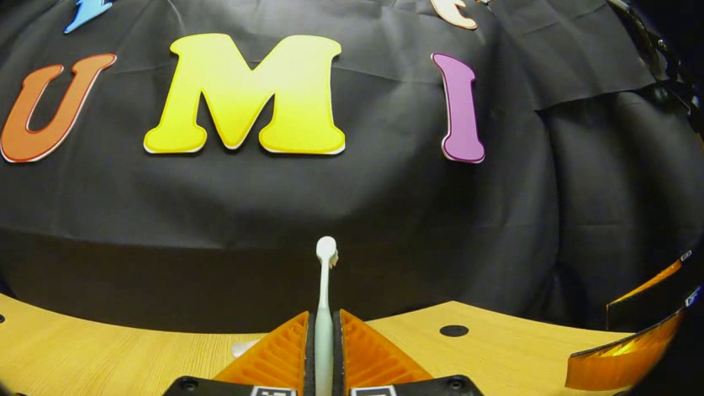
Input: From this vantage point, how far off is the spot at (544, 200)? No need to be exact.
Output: The estimated depth of the spot at (544, 200) from the camera is 72 cm.
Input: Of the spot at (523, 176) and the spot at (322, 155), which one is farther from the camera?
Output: Of the spot at (322, 155) and the spot at (523, 176), the one farther from the camera is the spot at (523, 176).
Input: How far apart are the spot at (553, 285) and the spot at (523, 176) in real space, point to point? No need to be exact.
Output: The vector from the spot at (553, 285) to the spot at (523, 176) has a length of 47 cm.
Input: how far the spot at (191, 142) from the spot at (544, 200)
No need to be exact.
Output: Measured in 3D, the distance from the spot at (191, 142) to the spot at (544, 200) is 96 cm.
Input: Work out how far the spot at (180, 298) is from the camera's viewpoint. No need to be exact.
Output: The estimated depth of the spot at (180, 298) from the camera is 34 cm.
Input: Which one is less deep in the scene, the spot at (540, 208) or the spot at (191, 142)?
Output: Measured from the camera, the closer of the spot at (540, 208) and the spot at (191, 142) is the spot at (191, 142).
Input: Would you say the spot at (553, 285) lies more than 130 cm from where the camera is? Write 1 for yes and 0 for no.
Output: 0
